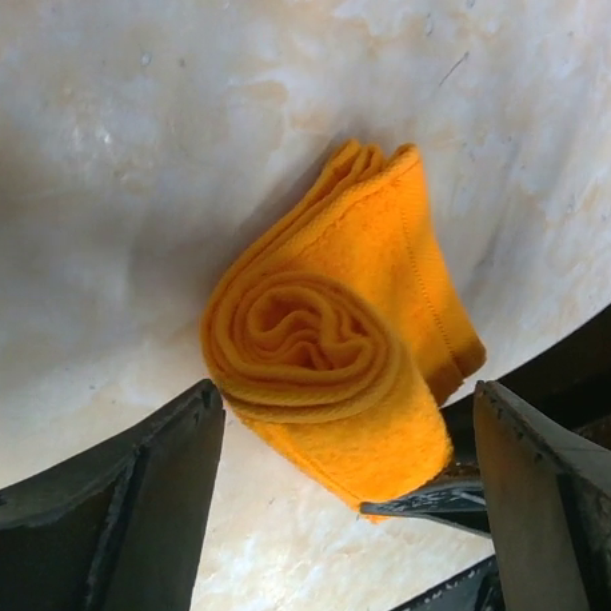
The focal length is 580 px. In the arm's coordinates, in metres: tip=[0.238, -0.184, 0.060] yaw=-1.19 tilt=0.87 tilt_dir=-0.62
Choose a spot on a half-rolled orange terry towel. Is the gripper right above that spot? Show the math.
Half-rolled orange terry towel: pixel (343, 346)
Spot straight below the gripper: (347, 395)
Gap right in the image ≈ 0.001 m
Gap up in the image ≈ 0.014 m
Image right, in the arm's axes = (cos(yaw), sin(yaw)) = (cos(-1.19), sin(-1.19)) = (0.372, -0.928)
Image up, in the arm's axes = (-sin(yaw), cos(yaw)) = (0.928, 0.372)
Move = gap right × image right + gap up × image up = 0.001 × (0.372, -0.928) + 0.014 × (0.928, 0.372) = (0.013, 0.004) m
Goal = tip + move = (0.238, -0.184) + (0.013, 0.004) = (0.251, -0.180) m
Distance to move = √(0.013² + 0.004²) = 0.014 m
Lined up (within 0.02 m)? 0.014 < 0.02, so yes
